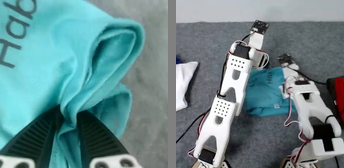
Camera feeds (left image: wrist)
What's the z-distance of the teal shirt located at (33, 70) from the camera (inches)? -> 4.9 in
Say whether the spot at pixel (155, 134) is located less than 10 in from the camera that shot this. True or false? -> true
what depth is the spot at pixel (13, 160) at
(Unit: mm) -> 72 mm
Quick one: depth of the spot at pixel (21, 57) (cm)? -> 12.3 cm
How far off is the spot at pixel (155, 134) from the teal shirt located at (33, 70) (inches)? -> 5.0 in
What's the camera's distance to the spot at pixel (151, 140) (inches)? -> 6.1 in
